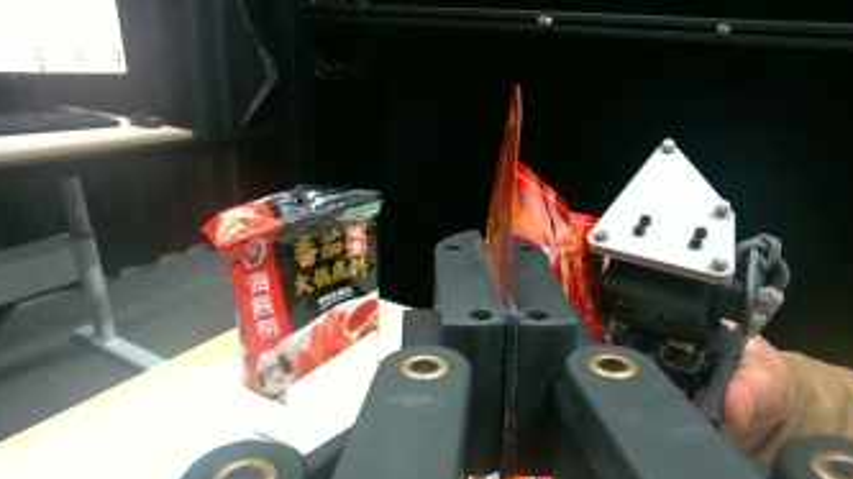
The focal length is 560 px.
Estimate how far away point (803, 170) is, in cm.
90.2
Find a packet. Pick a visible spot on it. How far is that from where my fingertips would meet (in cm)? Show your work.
Where the fingertips would meet: at (472, 281), depth ~ 10.8 cm
Packet: at (295, 236), depth ~ 45.2 cm
Forward = object depth - fingertip depth = 45.2 - 10.8 = 34.4 cm
Right of the fingertips ~ -12.8 cm
Down from the fingertips ~ -5.1 cm
Total distance = sqrt(forward**2 + right**2 + down**2) = sqrt(34.4**2 + (-12.8)**2 + (-5.1)**2) = 37.1 cm
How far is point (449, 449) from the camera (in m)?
0.063
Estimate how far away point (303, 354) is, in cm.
48.0
